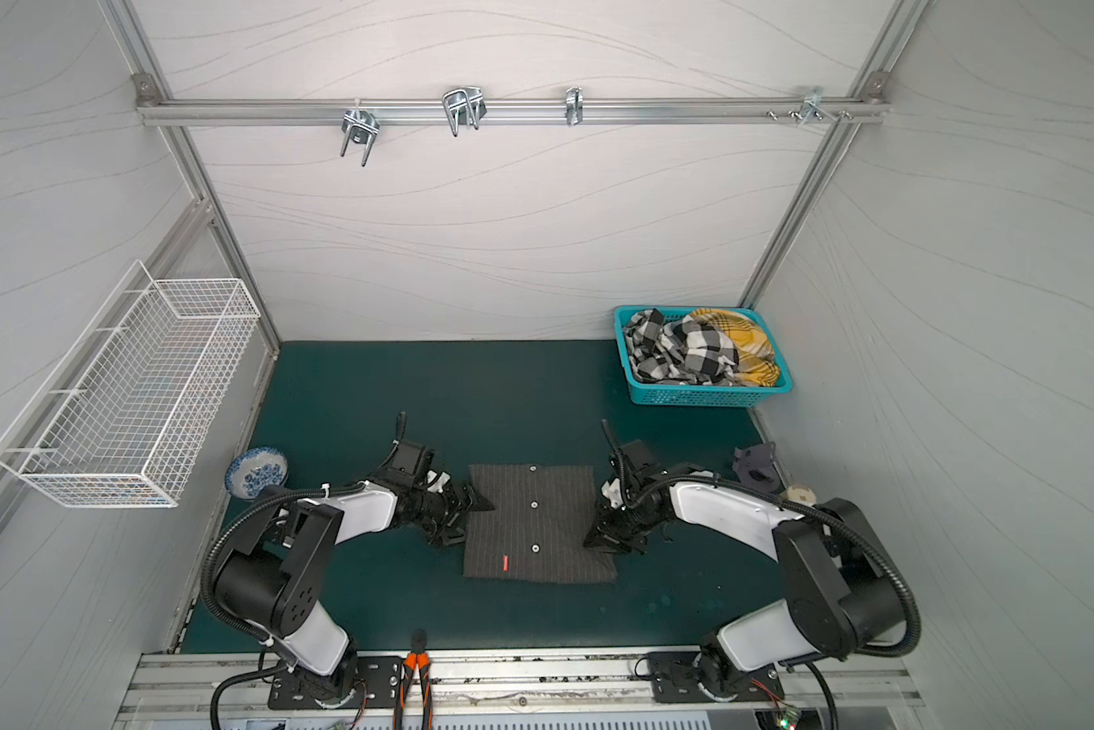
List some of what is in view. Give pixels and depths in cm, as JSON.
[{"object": "teal plastic basket", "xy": [642, 394], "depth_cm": 107.0}, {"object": "orange black pliers", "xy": [418, 657], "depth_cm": 76.5}]
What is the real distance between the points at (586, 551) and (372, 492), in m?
0.433
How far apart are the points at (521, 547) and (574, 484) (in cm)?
17.2
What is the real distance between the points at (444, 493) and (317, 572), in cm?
38.3
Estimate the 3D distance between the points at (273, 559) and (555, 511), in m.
0.571
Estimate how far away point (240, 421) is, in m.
1.131
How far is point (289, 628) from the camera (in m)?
0.460
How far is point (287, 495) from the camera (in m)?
0.506
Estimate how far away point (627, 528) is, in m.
0.781
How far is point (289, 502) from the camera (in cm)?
52.7
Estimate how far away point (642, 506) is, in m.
0.688
